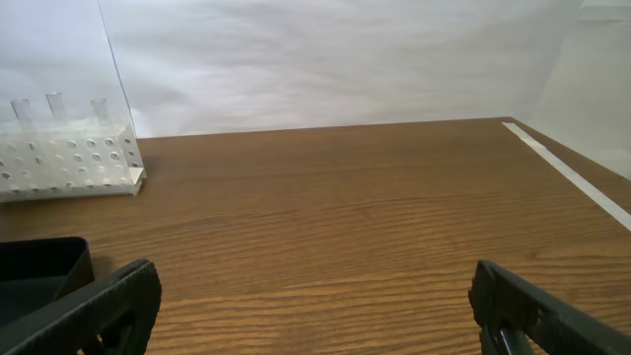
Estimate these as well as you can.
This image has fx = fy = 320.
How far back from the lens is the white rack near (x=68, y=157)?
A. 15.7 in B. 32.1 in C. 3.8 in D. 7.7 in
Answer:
A. 15.7 in
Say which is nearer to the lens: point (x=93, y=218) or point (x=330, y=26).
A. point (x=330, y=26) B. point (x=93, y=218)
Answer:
B. point (x=93, y=218)
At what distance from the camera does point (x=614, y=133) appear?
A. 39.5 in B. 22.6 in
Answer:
B. 22.6 in
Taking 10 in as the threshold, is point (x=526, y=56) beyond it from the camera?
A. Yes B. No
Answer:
A. Yes
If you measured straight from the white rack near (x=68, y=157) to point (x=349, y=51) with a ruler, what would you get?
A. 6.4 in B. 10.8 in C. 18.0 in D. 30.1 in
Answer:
C. 18.0 in
